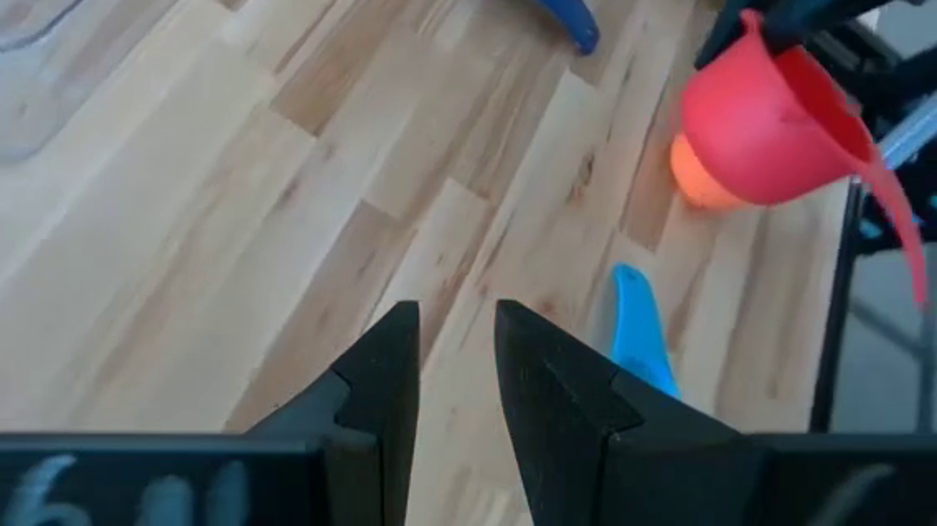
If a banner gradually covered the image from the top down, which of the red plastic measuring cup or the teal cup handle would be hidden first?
The red plastic measuring cup.
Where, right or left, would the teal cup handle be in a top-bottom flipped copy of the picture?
Right.
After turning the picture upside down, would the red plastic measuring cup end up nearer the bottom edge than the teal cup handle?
Yes.
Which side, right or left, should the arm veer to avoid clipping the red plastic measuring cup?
Left.
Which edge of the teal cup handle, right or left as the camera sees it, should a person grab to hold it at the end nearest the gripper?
Left.
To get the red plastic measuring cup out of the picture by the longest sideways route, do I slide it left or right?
Left.
